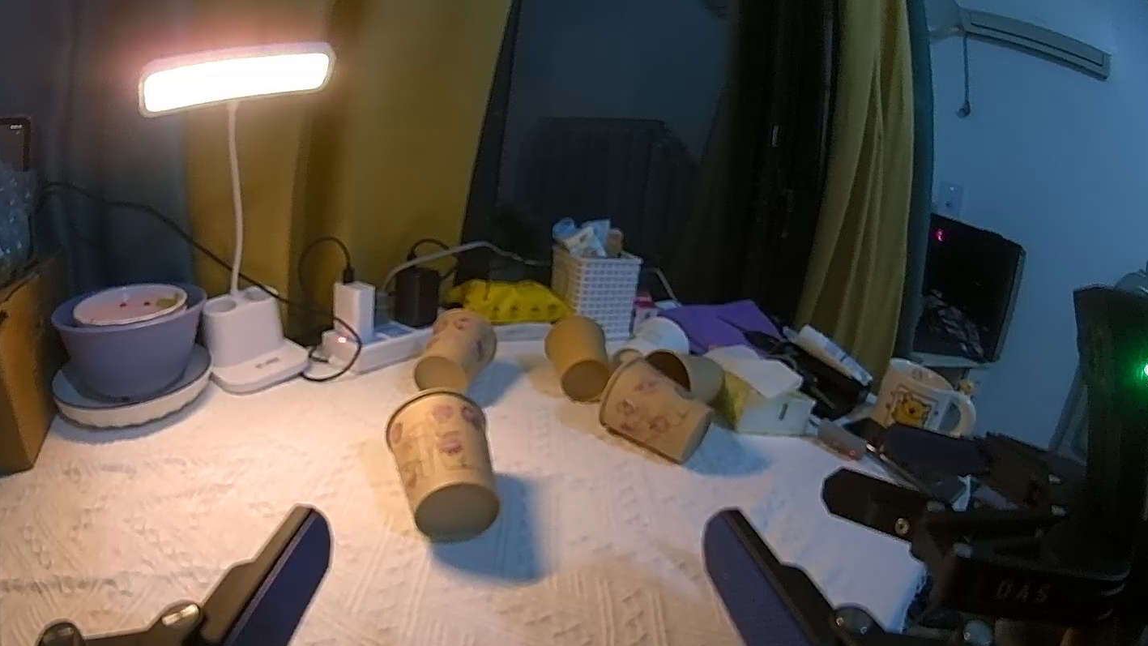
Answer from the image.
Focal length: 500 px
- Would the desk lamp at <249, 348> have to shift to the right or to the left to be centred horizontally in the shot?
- Right.
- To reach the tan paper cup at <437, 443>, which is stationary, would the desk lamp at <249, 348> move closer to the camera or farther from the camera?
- Closer.
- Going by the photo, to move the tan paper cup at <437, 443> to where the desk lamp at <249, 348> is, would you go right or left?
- Left.
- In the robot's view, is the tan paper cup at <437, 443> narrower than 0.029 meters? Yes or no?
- No.
